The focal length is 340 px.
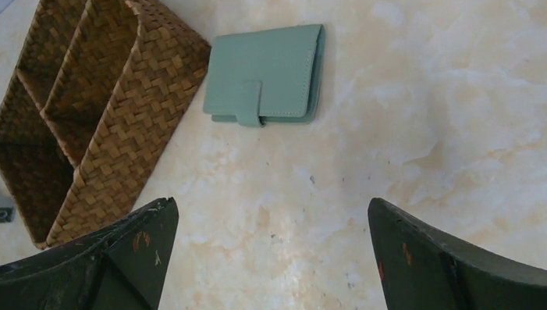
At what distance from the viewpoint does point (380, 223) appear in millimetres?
130

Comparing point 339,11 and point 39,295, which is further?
point 339,11

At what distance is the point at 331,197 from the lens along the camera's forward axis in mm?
257

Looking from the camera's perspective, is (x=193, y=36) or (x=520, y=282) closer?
(x=520, y=282)

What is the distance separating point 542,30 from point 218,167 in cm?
25.9

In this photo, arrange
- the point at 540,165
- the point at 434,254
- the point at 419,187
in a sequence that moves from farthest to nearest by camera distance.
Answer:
the point at 419,187 → the point at 540,165 → the point at 434,254

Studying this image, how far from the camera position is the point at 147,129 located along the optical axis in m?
0.329

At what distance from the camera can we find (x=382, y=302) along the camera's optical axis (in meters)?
0.232

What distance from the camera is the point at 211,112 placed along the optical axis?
302 mm

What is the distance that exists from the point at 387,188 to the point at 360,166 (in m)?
0.025

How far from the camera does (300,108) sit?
252 millimetres

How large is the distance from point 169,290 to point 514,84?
1.130 feet

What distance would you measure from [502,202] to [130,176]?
324mm

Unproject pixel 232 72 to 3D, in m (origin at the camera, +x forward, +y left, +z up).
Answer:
(0.293, 0.036, 0.071)

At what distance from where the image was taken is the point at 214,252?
0.317m

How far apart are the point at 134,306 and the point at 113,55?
328 millimetres

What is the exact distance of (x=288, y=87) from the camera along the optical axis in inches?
10.25

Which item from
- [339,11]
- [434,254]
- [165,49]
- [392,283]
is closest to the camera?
[434,254]

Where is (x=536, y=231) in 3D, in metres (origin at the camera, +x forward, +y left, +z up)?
(0.189, -0.151, -0.044)

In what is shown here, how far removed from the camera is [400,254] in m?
0.109

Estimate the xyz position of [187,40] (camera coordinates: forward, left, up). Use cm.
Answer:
(30.7, 7.8, 10.3)

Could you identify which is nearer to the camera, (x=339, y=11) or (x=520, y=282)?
(x=520, y=282)

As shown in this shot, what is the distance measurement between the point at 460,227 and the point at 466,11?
0.139m
